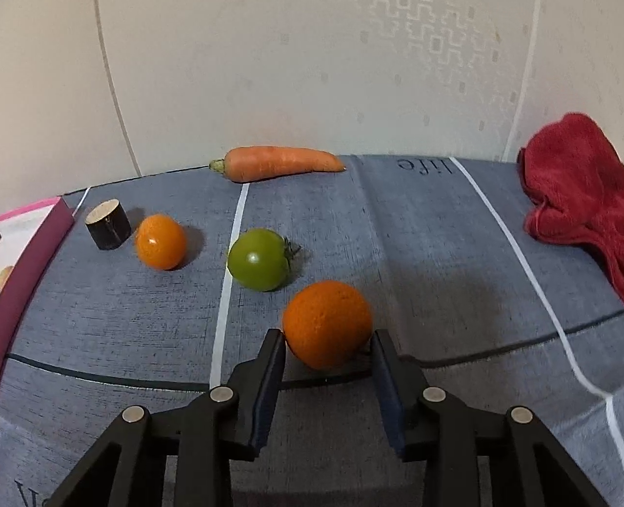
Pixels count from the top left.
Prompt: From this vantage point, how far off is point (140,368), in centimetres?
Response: Roughly 13.2 centimetres.

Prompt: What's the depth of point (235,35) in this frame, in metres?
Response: Roughly 0.186 metres.

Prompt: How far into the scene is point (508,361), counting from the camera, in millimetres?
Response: Roughly 122 millimetres.

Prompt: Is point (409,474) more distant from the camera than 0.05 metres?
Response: Yes.

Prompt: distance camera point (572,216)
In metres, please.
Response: Roughly 0.163 metres.

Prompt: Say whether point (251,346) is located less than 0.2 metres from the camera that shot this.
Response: Yes.

